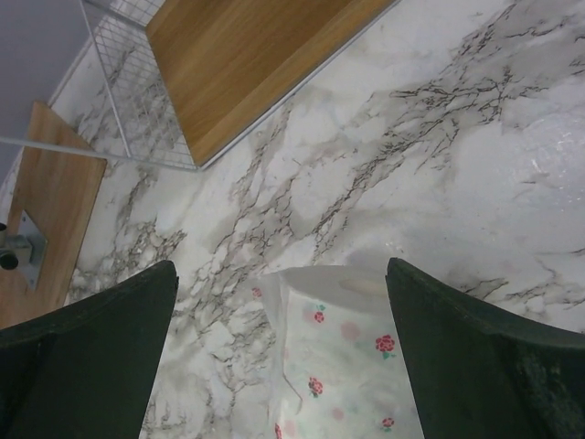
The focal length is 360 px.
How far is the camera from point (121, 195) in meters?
0.468

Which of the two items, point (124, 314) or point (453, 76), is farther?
point (453, 76)

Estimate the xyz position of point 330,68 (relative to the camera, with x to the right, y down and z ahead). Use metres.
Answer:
(0.030, -0.128, 0.300)

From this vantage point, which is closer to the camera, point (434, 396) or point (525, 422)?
point (525, 422)

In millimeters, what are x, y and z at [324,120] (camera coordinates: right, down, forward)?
(25, -85, 303)

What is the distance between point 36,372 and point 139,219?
40.5 cm

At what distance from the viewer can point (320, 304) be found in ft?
0.625

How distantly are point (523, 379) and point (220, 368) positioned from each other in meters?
0.358

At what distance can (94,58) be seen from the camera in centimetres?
49.9

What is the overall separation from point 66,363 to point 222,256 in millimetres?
293

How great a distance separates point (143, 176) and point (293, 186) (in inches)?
8.79

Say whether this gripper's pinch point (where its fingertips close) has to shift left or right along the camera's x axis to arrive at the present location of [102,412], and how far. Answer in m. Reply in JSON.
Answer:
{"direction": "left", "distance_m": 0.044}

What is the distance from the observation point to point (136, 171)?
0.448m

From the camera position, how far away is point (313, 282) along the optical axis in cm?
21.4

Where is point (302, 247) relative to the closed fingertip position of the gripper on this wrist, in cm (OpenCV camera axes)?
(1.2, 0.3, 16.8)

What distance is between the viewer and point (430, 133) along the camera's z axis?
256 mm

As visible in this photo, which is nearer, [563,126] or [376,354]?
[376,354]

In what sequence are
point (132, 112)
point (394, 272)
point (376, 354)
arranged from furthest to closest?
point (132, 112), point (376, 354), point (394, 272)

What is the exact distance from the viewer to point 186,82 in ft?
1.227

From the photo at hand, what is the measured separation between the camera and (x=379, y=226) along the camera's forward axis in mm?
278

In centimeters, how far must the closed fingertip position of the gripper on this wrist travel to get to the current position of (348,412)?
8.9

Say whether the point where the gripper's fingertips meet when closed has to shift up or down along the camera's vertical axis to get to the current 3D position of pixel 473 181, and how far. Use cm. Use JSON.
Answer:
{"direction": "up", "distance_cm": 4.7}

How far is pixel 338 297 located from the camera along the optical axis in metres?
0.192

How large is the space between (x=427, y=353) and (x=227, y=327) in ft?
0.966

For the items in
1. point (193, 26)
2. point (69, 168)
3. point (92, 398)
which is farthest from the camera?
point (69, 168)

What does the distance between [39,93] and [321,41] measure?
50.5 cm

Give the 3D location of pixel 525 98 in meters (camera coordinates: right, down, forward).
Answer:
(0.146, -0.078, 0.225)
